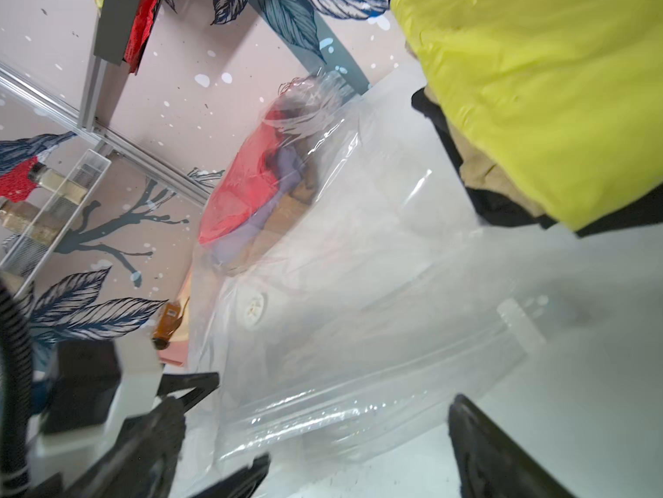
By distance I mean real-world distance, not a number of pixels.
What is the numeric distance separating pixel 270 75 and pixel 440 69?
1.616ft

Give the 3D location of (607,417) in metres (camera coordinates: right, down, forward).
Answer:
(0.148, 0.084, 0.171)

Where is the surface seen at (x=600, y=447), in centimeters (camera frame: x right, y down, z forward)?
(14.1, 9.8, 16.8)

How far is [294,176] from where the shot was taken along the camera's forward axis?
0.488 metres

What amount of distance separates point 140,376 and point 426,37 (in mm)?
284

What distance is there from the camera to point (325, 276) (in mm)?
397

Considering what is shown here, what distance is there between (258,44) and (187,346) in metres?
0.623

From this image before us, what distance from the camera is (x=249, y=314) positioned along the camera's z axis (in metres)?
0.501

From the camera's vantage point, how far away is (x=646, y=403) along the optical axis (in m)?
0.164

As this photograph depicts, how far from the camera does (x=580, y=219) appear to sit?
15.3 cm

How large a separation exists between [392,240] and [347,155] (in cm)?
21.1

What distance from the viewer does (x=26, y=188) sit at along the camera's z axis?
0.645 metres

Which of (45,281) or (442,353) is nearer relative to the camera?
(442,353)

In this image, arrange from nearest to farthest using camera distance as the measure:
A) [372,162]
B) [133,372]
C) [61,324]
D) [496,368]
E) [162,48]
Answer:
[133,372], [496,368], [372,162], [162,48], [61,324]

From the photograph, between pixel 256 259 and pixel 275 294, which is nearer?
pixel 275 294

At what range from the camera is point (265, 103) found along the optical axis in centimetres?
65.9

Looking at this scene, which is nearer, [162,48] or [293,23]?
[293,23]

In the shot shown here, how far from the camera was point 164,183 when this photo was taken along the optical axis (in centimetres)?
86.7

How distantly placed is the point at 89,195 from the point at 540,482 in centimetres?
85.5

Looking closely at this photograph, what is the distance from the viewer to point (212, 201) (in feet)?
2.016

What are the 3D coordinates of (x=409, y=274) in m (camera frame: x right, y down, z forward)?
(0.078, 0.023, 0.303)

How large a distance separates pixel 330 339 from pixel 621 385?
23.3 cm

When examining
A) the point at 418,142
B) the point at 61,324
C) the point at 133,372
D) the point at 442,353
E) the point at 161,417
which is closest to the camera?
the point at 161,417
